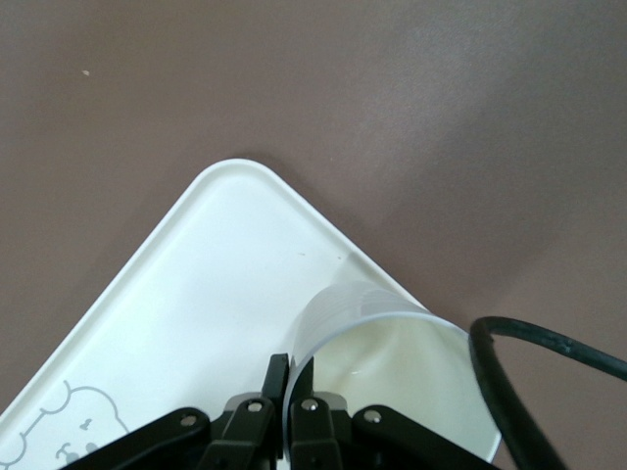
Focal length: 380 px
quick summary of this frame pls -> A black gripper has its fingers at the rim of a whitish translucent cup tipped over a white tray on a brown surface, with a black cable at the right.
If you stretched a string from the cup @ (392, 372) straight to the tray @ (197, 295), how long would it be in mm? Number only. -> 127
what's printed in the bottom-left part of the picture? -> grey outline of a cartoon animal
The point at (46, 325) is how far from the camera in mm? Number only. -> 254
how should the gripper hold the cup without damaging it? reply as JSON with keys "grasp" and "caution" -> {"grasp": "pinch the wall at the rim, one finger inside and one outside", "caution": "use light force, the thin wall could bend"}
Please determine how far apart the point at (495, 93) and the point at (455, 247) are. (Unit: mm) Number only. -> 92
distance camera the cup @ (392, 372)
(Unit: mm) Number only. -> 197
